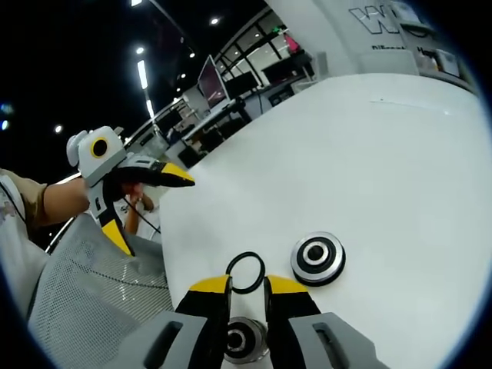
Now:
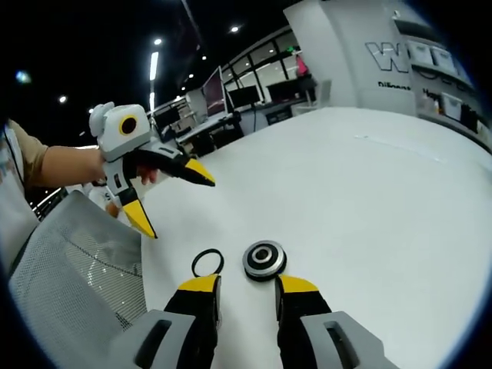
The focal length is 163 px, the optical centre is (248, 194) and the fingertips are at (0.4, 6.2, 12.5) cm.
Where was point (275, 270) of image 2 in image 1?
[335, 271]
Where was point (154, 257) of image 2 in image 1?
[180, 268]
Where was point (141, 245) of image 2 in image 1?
[163, 257]
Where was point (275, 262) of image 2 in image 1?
[334, 261]
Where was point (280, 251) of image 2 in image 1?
[338, 246]
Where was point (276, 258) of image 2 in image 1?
[334, 256]
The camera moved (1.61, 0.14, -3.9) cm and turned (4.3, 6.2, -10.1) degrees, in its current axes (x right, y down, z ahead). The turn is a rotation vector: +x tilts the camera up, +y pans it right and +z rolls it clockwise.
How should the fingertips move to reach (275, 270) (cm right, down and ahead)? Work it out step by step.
In image 1: (335, 271)
Lens distortion: too large to triangulate
Depth by eye ≈ 13.6 cm
Right of the camera ≈ 2.5 cm
Down from the camera ≈ 6.9 cm
From the fingertips = (right, down, depth) - fingertips = (2.5, 6.9, 13.6) - (0.4, 6.2, 12.5) = (2.1, 0.7, 1.1) cm
Between the fingers? maybe
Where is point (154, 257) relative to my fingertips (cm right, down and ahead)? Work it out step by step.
In image 1: (180, 268)
Lens distortion: too large to triangulate
Depth by eye ≈ 21.8 cm
Right of the camera ≈ -15.1 cm
Down from the camera ≈ 10.1 cm
From the fingertips = (right, down, depth) - fingertips = (-15.1, 10.1, 21.8) - (0.4, 6.2, 12.5) = (-15.5, 3.9, 9.3) cm
Between the fingers? no
